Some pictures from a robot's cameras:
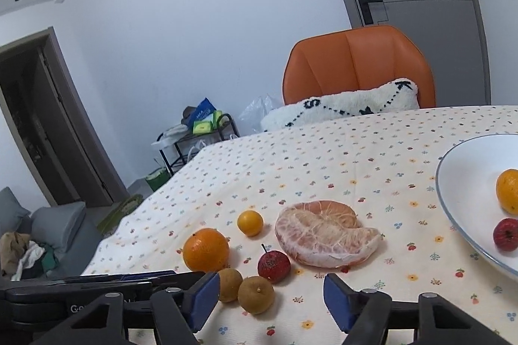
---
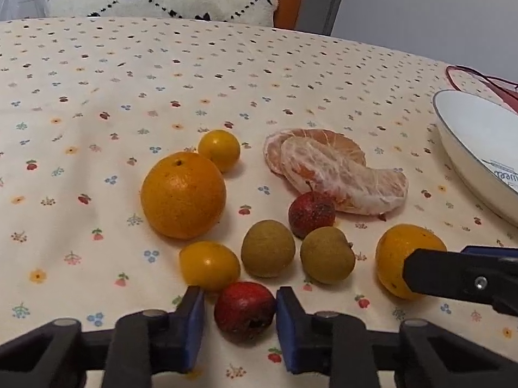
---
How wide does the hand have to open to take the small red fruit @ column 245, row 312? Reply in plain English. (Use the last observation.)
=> Best guess: 2.5 centimetres.
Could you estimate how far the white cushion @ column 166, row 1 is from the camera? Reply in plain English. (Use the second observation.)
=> 69.8 centimetres or so.
